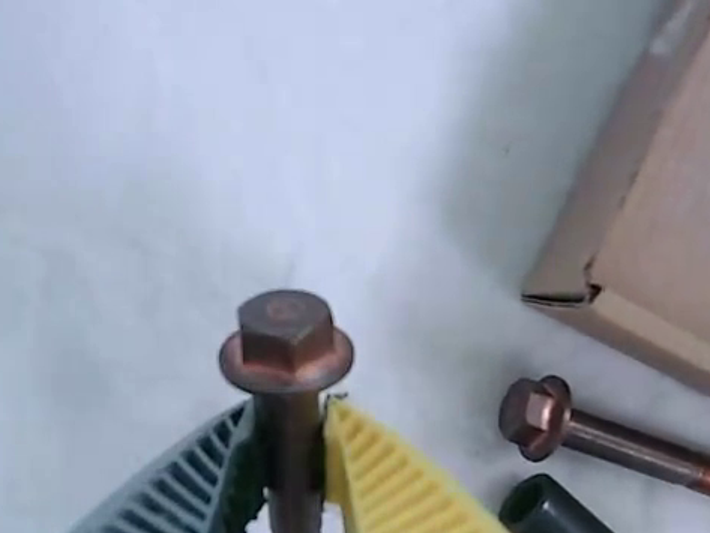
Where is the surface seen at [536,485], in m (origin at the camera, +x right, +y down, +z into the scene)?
(0.044, 0.054, 0.166)

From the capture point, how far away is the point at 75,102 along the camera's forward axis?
174mm

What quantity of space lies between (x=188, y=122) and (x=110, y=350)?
0.205 ft

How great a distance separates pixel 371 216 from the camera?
0.180 meters

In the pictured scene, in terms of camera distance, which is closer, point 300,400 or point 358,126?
point 300,400

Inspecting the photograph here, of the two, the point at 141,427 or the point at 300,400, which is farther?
the point at 141,427

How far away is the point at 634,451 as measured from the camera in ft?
0.557

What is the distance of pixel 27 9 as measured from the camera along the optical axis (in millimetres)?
176

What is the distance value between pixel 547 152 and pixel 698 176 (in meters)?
0.042

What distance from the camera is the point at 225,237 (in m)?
0.174

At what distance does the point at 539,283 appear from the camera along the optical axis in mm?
173

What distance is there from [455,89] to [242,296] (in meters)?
0.080

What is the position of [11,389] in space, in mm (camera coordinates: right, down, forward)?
(-85, 31, 163)

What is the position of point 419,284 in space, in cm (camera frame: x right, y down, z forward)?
(1.7, 0.5, 17.9)

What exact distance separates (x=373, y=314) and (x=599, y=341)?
0.199 ft

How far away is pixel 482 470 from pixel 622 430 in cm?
3.6

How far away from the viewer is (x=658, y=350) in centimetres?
15.0

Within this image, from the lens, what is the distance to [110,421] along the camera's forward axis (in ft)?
0.541

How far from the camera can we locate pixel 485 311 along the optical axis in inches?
7.10

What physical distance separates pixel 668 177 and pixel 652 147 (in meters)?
0.047
